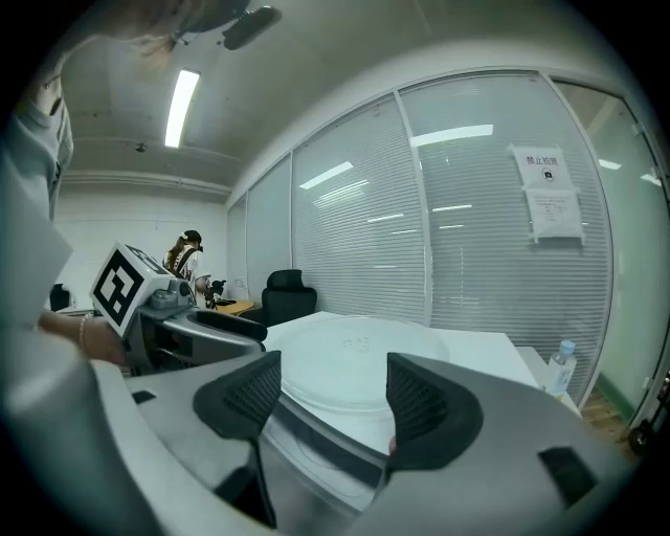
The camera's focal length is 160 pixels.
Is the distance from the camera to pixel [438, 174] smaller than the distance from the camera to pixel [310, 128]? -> yes
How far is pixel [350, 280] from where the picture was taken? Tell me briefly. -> I'd say 1.009 m.
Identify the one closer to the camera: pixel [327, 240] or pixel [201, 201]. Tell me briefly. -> Pixel [327, 240] sits closer.
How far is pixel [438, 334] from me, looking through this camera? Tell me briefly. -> About 0.252 m from the camera.
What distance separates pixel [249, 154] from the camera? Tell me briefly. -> Roughly 1.895 m.
